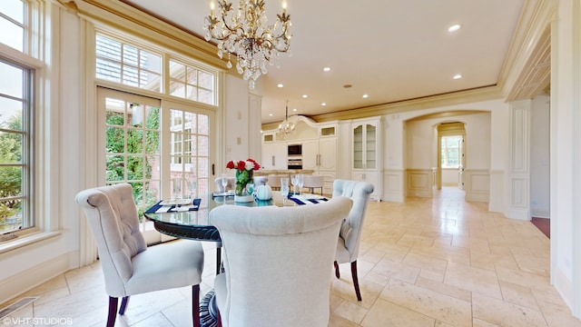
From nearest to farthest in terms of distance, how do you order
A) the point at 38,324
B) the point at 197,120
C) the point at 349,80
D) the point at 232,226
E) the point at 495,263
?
1. the point at 232,226
2. the point at 38,324
3. the point at 495,263
4. the point at 197,120
5. the point at 349,80

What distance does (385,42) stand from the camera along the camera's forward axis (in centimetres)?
318

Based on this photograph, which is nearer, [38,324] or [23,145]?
[38,324]

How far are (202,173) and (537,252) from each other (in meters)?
4.39

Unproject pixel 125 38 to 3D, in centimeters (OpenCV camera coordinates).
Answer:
(-189, -143, 261)

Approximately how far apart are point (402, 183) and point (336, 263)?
196 inches

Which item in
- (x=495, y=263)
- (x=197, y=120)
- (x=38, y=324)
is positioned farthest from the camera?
(x=197, y=120)

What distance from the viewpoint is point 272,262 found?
807 mm

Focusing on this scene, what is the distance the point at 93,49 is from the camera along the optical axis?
2.36m

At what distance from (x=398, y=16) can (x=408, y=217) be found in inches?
136

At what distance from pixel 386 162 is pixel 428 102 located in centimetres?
185

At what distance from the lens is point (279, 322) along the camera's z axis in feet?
2.79

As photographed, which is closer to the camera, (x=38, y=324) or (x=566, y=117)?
(x=38, y=324)

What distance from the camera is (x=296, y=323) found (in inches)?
34.2

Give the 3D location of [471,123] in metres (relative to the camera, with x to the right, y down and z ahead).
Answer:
(4.94, -1.08, 6.20)

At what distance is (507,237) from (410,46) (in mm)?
3054

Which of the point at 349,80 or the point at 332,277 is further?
the point at 349,80

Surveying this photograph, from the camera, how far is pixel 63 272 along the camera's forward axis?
6.95 ft

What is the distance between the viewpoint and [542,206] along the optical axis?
14.5 feet

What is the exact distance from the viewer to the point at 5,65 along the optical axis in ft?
6.19

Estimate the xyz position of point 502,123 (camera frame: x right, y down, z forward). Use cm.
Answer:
(456, -85, 488)

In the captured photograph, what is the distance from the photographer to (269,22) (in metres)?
2.78

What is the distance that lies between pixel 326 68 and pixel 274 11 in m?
1.69
